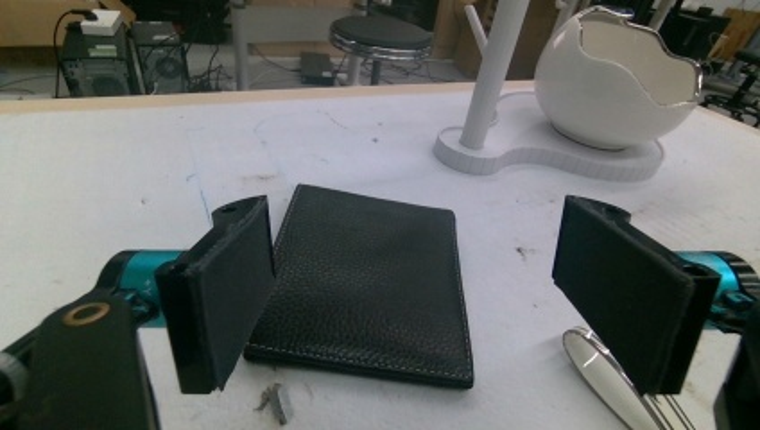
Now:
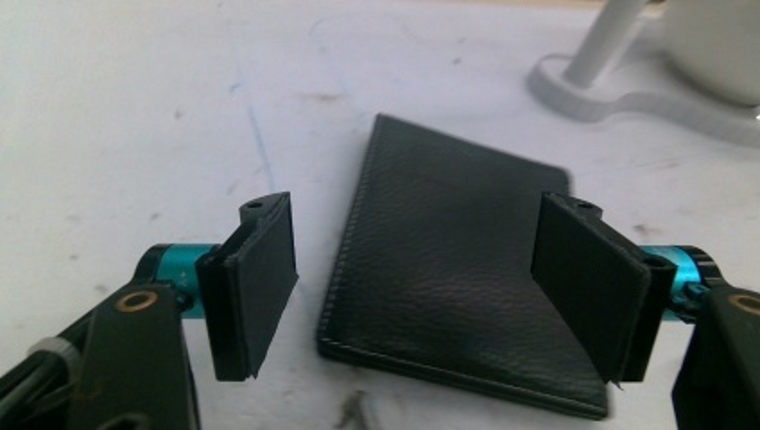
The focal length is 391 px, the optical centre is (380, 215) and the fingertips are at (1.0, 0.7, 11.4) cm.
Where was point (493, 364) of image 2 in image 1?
[386, 354]
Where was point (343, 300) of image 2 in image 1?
[268, 316]
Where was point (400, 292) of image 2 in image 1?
[315, 307]
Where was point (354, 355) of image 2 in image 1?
[275, 355]
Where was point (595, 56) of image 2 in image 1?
[479, 124]
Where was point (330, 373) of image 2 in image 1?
[254, 373]
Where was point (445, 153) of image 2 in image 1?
[354, 208]
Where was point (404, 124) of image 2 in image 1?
[319, 189]
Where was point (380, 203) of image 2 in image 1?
[297, 246]
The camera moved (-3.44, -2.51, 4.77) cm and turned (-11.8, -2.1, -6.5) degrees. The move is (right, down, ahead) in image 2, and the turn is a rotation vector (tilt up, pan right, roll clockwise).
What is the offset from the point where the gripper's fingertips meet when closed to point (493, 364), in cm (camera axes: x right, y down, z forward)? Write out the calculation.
In image 1: (386, 354)
Lens distortion: small
Without the rotation = (386, 354) rotated by (11.8, 2.1, 6.5) degrees = (389, 269)
Parallax in x = 389 - 493 = -104 px
Pixels from centre = 389 - 380 = 9 px
Depth = (focal length * move right - pixels from centre * move ahead) / parallax = (391 * (-3.44) - 9 * 4.77) / (-104) = (-1345.04 - 42.93) / (-104) = -1387.97 / (-104) = 13.3 cm
Right of the camera = (x - centre x) * depth / focal length = (493 - 380) * 13.3 / 391 = 3.8 cm
Down from the camera = (y - centre y) * depth / focal length = (364 - 215) * 13.3 / 391 = 5.1 cm
Offset = (right, down, depth) - fingertips = (3.8, 5.1, 13.3) - (1.0, 0.7, 11.4) = (2.8, 4.4, 1.9) cm
Between the fingers? no
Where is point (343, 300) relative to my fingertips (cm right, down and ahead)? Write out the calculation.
In image 1: (268, 316)
Lens distortion: small
Without the rotation = (268, 316) rotated by (11.8, 2.1, 6.5) degrees = (280, 221)
Parallax in y = 221 - 300 = -79 px
Pixels from centre = 221 - 215 = 6 px
Depth = (focal length * move down - pixels from centre * move ahead) / parallax = (391 * (-2.51) - 6 * 4.77) / (-79) = (-981.41 - 28.62) / (-79) = -1010.03 / (-79) = 12.8 cm
Right of the camera = (x - centre x) * depth / focal length = (343 - 380) * 12.8 / 391 = -1.2 cm
Down from the camera = (y - centre y) * depth / focal length = (300 - 215) * 12.8 / 391 = 2.8 cm
Offset = (right, down, depth) - fingertips = (-1.2, 2.8, 12.8) - (1.0, 0.7, 11.4) = (-2.2, 2.1, 1.4) cm
Between the fingers? no
